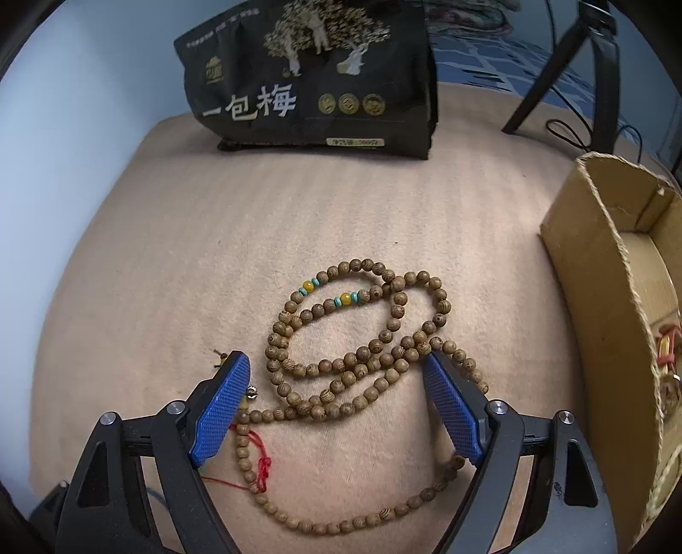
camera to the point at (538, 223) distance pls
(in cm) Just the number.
13.3
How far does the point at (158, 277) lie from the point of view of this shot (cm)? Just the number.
17.6
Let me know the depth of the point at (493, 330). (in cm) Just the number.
11.2
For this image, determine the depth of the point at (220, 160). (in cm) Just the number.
23.7
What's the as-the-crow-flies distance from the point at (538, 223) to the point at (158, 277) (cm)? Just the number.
28.2
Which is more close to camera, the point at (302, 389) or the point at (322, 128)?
point at (302, 389)
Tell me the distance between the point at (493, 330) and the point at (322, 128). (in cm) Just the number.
18.6
